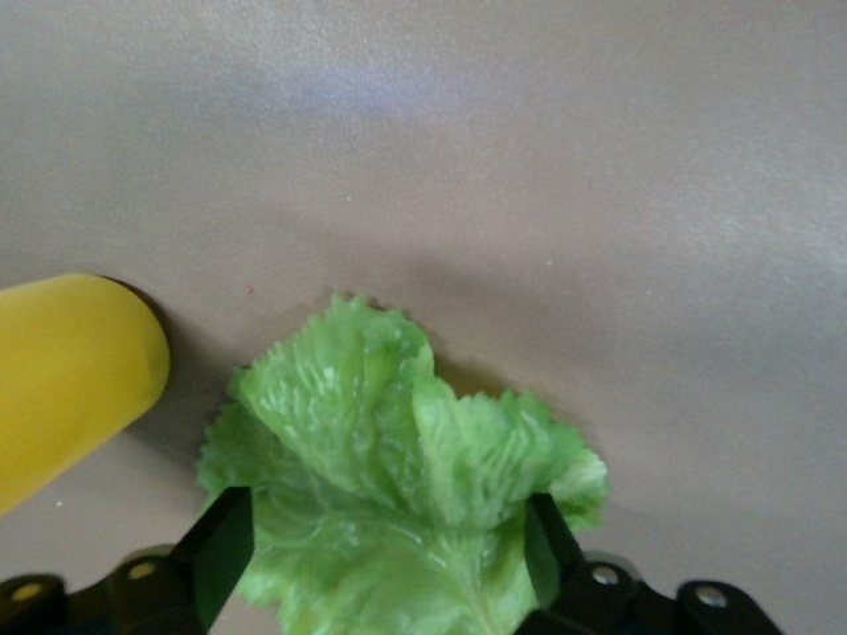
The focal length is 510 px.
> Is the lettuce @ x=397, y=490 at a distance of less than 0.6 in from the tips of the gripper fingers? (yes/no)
No.
